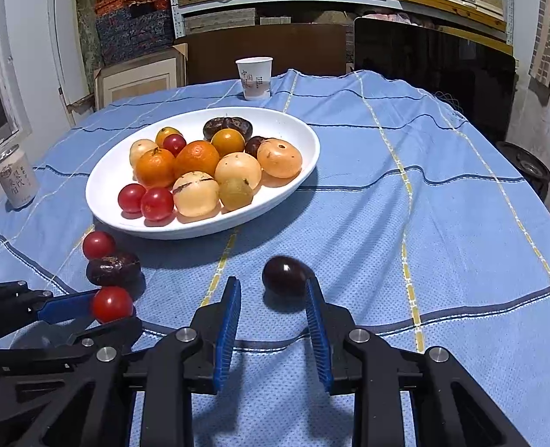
Along the optical axis, pixel (x=378, y=221) is offset behind pixel (x=483, y=353) by 0.09 metres.
Along the optical axis, pixel (x=267, y=163) is offset behind pixel (x=475, y=262) by 0.07 metres.
Along the optical axis, pixel (x=46, y=196) is offset behind pixel (x=230, y=333) by 0.20 metres.
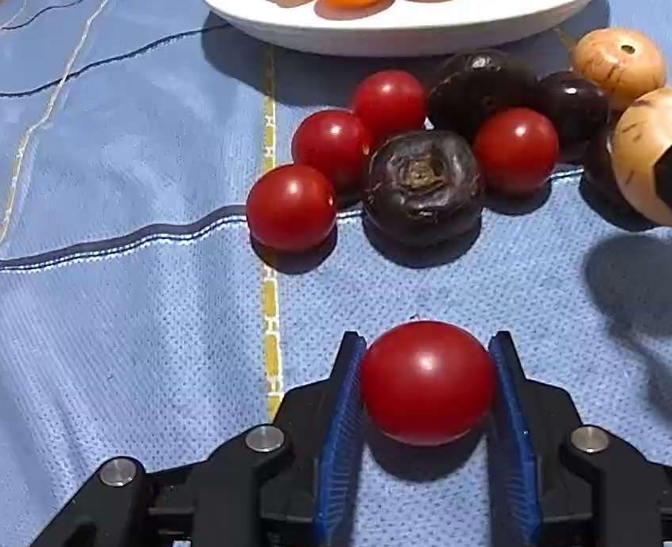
Along the optical axis, pixel (x=266, y=76) is offset behind pixel (x=616, y=411) by 0.12 metres.
Along the optical axis, pixel (x=143, y=365) is offset behind pixel (x=329, y=458) by 0.07 metres.
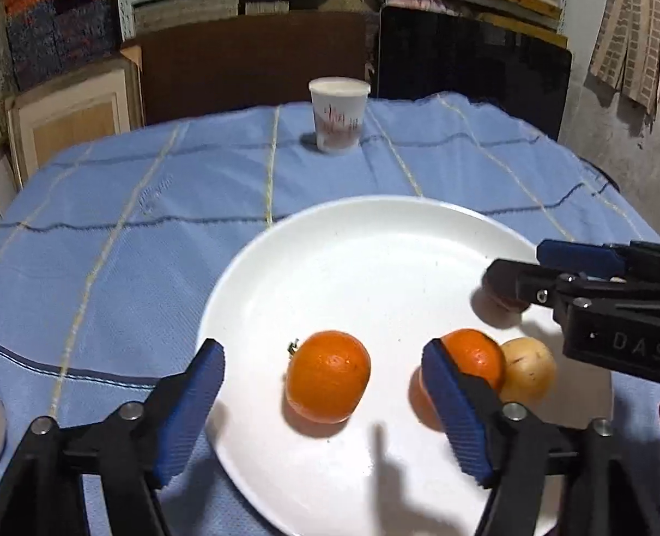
Along the optical axis, pixel (x=256, y=13) is offset behind pixel (x=443, y=152) by 0.54 metres.
